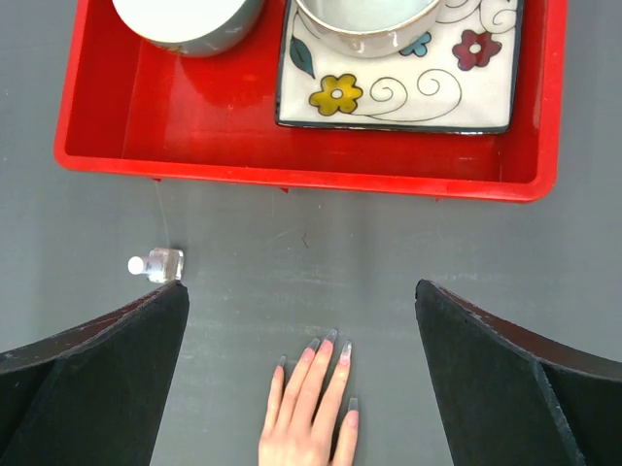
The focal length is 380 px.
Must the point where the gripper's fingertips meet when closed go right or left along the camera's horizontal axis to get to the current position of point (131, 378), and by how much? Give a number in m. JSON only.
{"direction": "left", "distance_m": 0.044}

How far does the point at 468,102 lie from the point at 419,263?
15.1 centimetres

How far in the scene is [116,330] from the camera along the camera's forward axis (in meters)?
0.093

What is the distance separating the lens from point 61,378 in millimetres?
72

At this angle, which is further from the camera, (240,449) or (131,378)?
(240,449)

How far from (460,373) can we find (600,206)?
0.323 m

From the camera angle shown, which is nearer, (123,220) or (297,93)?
(297,93)

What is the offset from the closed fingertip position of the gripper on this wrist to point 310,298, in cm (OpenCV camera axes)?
(0.3, 4.2, 23.2)

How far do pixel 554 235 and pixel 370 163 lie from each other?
0.180 m

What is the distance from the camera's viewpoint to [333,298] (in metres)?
0.376

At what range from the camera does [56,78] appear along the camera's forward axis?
467 millimetres

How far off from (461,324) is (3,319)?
543 millimetres

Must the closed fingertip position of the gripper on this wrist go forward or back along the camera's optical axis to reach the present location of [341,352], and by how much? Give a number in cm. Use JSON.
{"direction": "forward", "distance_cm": 21.6}

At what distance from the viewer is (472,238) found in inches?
13.98

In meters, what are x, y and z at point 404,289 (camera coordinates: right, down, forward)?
(0.090, 0.051, 0.363)

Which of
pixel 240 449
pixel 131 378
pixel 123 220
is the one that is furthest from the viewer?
pixel 123 220

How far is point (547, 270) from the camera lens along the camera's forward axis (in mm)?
340

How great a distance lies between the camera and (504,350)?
0.083m

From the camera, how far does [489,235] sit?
0.352 meters

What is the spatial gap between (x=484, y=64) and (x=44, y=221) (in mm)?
507

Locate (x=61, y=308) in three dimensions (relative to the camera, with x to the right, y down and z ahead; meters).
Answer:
(-0.289, 0.084, 0.437)

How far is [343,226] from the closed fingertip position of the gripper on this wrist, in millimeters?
236

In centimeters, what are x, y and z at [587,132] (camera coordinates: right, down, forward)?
(25.2, -9.5, 34.3)

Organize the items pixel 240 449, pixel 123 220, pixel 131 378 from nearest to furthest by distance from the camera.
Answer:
1. pixel 131 378
2. pixel 240 449
3. pixel 123 220

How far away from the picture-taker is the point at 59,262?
17.44 inches

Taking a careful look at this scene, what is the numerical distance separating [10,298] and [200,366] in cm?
26.0
